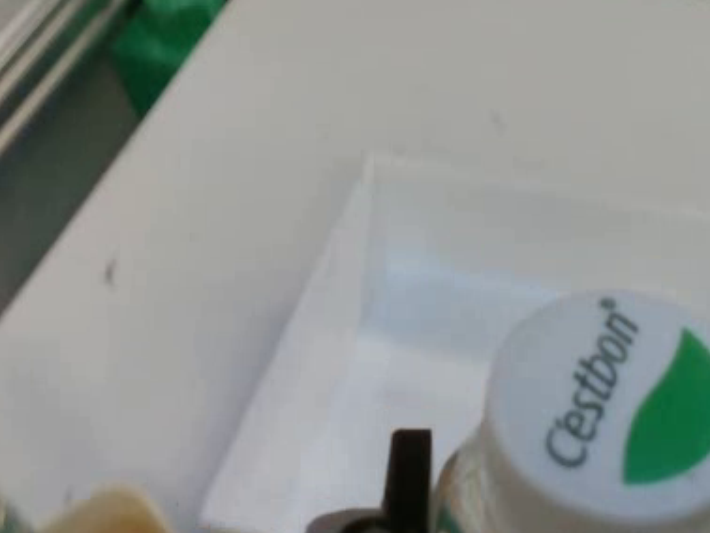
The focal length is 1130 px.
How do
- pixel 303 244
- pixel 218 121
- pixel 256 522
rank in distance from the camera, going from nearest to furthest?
1. pixel 256 522
2. pixel 303 244
3. pixel 218 121

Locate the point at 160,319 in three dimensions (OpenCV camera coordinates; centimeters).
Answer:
(-9.9, 2.7, 57.9)

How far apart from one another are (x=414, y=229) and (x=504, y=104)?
0.435 feet

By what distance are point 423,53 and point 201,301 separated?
8.29 inches

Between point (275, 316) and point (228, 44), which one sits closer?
point (275, 316)

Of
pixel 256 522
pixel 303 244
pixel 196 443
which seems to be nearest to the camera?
pixel 256 522

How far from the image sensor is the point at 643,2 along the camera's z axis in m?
0.680

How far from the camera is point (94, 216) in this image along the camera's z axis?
2.061ft

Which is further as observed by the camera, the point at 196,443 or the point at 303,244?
the point at 303,244

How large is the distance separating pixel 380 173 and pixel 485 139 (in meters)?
0.121

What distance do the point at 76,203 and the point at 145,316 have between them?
410 mm

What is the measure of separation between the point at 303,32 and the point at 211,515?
1.210ft

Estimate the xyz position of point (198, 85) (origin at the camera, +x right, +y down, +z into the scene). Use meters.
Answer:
(-0.094, -0.109, 0.685)

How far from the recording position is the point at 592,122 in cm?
62.7

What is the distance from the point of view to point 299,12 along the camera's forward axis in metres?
0.715

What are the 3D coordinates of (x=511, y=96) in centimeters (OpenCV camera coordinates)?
(8.9, -9.7, 64.8)

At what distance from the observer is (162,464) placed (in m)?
0.528

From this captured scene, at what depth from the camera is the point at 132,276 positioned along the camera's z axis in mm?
599

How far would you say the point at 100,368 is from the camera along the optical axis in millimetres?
566

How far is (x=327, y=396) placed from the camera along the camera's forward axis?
0.523 meters

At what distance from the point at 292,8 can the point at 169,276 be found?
0.215m

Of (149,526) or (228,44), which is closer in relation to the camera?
(149,526)

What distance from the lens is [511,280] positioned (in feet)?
1.833
